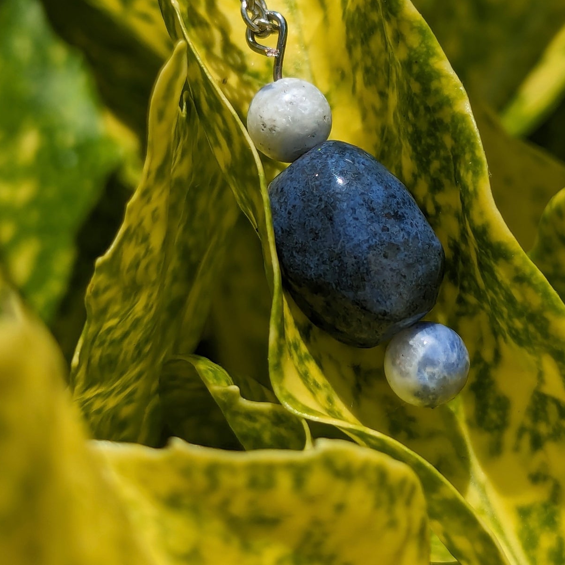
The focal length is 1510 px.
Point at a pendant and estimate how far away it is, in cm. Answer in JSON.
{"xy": [355, 245], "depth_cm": 10.8}
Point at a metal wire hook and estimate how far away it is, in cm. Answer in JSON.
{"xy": [277, 47], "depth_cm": 11.5}
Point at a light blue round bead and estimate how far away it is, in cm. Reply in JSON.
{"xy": [426, 364], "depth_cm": 10.1}
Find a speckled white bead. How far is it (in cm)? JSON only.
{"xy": [288, 118], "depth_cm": 11.1}
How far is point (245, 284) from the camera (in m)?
0.12
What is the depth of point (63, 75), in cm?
12.9
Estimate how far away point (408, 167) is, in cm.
11.1
